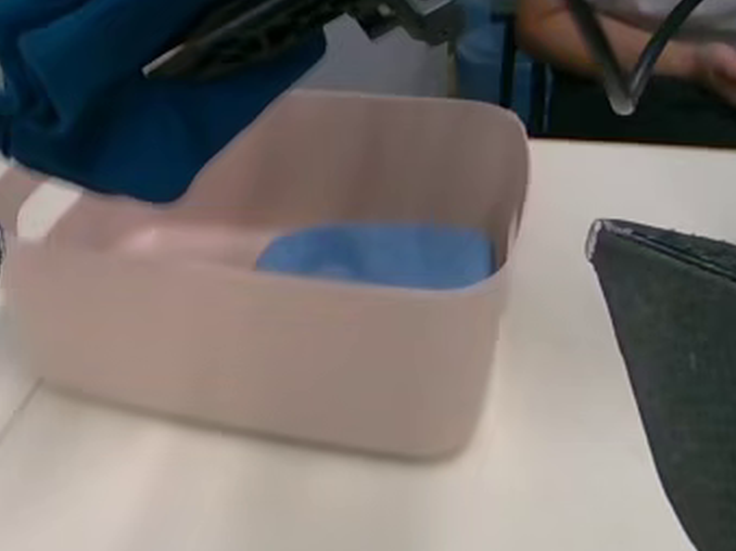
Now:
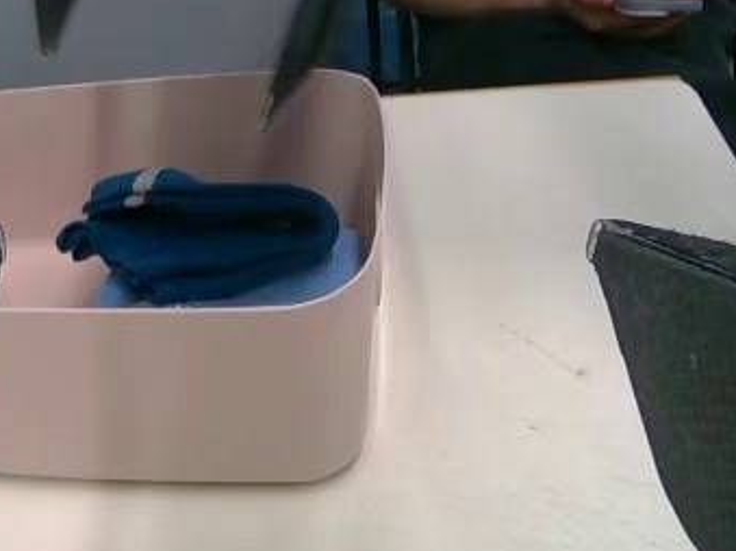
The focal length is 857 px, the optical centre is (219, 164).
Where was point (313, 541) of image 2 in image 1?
[422, 507]
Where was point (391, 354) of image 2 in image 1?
[508, 363]
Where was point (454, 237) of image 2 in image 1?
[579, 270]
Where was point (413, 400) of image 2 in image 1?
[525, 405]
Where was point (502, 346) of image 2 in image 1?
[615, 370]
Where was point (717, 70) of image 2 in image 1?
out of view
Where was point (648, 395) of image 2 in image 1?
on the gripper
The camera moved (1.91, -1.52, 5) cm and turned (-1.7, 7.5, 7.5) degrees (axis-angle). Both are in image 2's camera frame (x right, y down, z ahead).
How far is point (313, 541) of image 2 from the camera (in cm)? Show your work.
Same point in image 1: (422, 507)
Lens distortion: small
With the camera's turn undone = (422, 507) rotated by (1.7, -7.5, -7.5) degrees = (345, 449)
Shift in y = 449 - 541 = -92 px
Pixels from centre = 449 - 164 = 285 px
Depth = (focal length * move down - pixels from centre * move ahead) / shift = (857 * (-1.52) - 285 * 5) / (-92) = (-1302.64 - 1425) / (-92) = -2727.64 / (-92) = 29.6 cm
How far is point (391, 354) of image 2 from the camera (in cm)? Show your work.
Same point in image 1: (508, 363)
Lens distortion: small
With the camera's turn undone = (508, 363) rotated by (1.7, -7.5, -7.5) degrees = (407, 299)
Shift in y = 299 - 354 = -55 px
Pixels from centre = 299 - 164 = 135 px
Depth = (focal length * move down - pixels from centre * move ahead) / shift = (857 * (-1.52) - 135 * 5) / (-55) = (-1302.64 - 675) / (-55) = -1977.64 / (-55) = 36.0 cm
